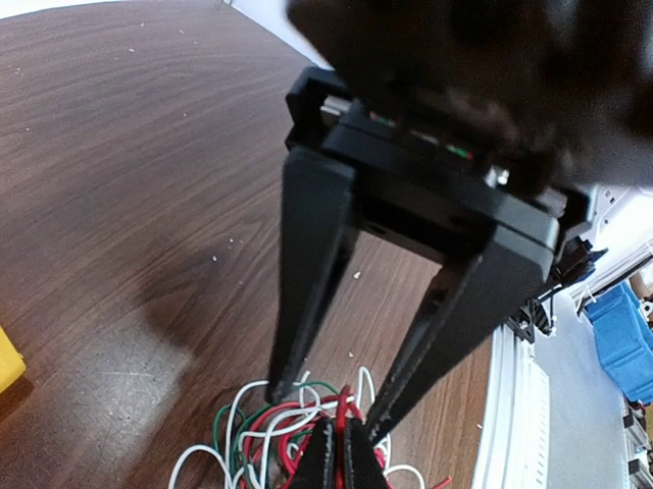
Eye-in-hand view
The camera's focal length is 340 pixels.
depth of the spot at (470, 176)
0.084 m
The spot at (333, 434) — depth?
0.084 m
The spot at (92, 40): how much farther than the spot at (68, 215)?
0.097 m
